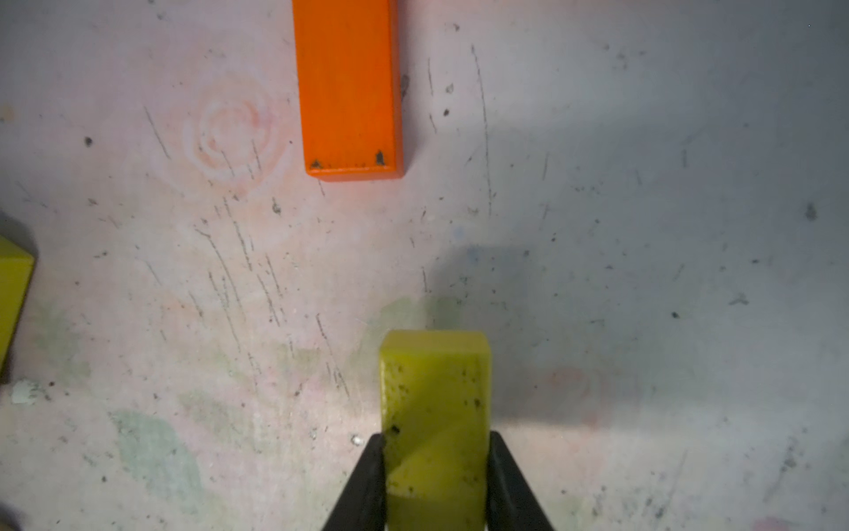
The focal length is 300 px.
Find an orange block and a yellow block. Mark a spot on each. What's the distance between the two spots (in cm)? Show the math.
Orange block: pixel (346, 32), depth ≈ 8.6 cm
Yellow block: pixel (434, 363), depth ≈ 7.5 cm
Offset across the image ≈ 9.0 cm
Depth offset = 8.6 - 7.5 = 1.1 cm
Distance = sqrt(offset across the image^2 + depth offset^2) = sqrt(9.0^2 + 1.1^2) = 9.1 cm
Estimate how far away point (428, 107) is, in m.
0.099
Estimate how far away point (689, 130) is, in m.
0.094
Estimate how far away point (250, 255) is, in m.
0.113
